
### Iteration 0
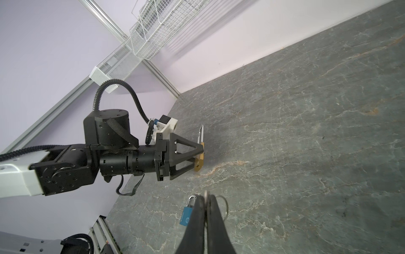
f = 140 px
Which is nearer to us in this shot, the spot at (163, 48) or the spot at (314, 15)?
The spot at (314, 15).
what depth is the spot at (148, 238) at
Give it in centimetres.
38.0 cm.

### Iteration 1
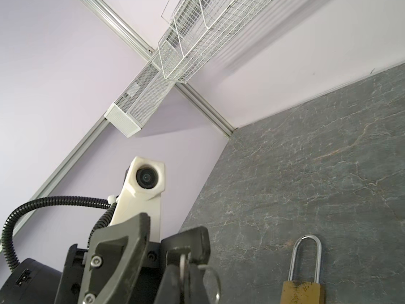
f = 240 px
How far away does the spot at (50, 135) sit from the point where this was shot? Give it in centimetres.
68.1 cm.
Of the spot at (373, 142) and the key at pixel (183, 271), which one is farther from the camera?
The spot at (373, 142).
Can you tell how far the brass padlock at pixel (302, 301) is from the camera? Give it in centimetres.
33.2 cm.
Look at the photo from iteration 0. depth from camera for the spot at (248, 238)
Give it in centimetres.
23.9 cm.
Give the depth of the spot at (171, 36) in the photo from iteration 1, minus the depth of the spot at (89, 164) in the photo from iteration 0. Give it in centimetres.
45.6 cm.

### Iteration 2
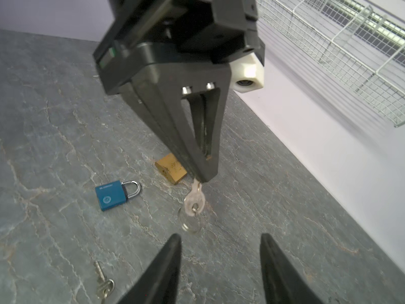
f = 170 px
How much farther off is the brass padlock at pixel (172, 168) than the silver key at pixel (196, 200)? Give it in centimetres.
22.0 cm.
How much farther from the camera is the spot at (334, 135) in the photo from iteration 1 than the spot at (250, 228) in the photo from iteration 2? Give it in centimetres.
14.9 cm.

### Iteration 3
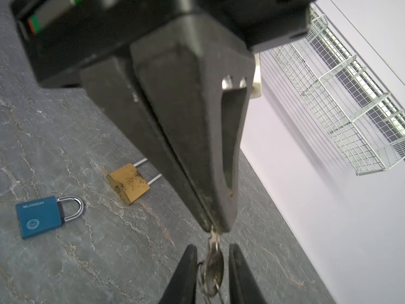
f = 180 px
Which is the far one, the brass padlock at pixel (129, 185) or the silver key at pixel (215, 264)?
The brass padlock.
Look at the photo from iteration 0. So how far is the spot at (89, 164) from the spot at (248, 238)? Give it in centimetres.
30.0 cm.

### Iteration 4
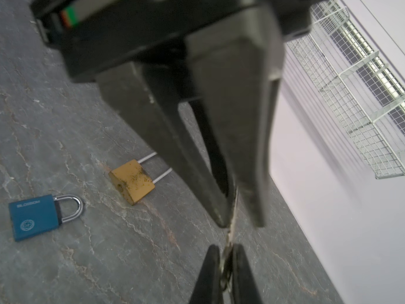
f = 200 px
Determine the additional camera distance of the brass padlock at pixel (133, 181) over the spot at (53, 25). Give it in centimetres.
24.8 cm.

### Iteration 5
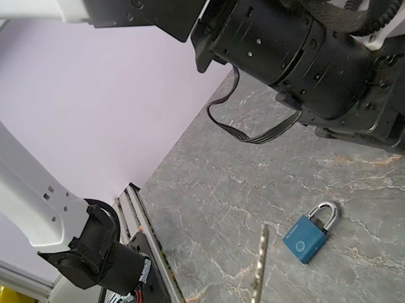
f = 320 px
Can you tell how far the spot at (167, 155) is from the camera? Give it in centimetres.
73.7 cm.
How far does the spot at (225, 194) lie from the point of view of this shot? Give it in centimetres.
47.5 cm.
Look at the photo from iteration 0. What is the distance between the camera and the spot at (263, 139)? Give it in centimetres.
33.3 cm.
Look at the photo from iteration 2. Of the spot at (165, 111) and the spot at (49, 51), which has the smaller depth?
The spot at (165, 111).
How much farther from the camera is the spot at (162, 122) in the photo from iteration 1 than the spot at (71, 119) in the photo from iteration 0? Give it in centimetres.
25.1 cm.
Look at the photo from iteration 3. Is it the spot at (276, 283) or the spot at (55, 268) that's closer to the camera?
The spot at (55, 268).
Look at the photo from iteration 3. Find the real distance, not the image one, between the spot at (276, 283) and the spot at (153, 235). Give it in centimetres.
32.4 cm.
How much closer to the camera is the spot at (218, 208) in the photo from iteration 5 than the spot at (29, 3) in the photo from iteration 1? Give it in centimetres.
24.0 cm.
